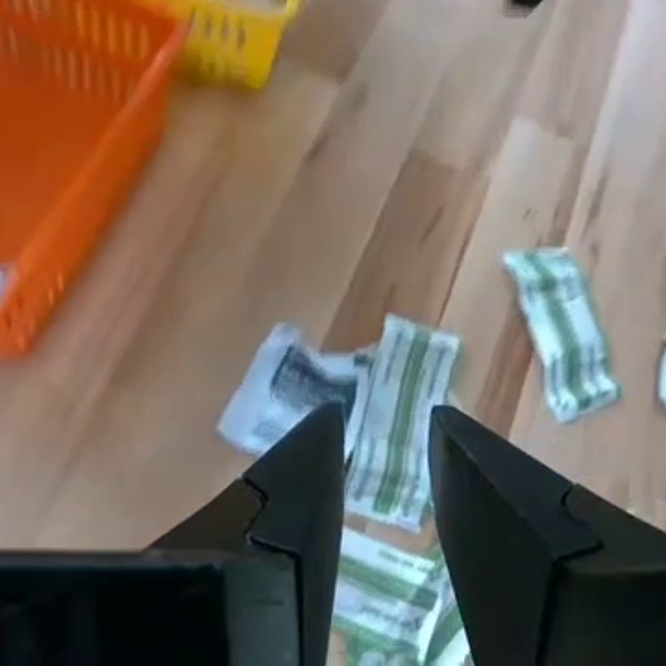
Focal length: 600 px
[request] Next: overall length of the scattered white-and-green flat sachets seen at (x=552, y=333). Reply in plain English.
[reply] Estimated 3.1 in.
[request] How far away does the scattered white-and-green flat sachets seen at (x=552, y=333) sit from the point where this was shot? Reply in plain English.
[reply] It's about 10.7 in away.
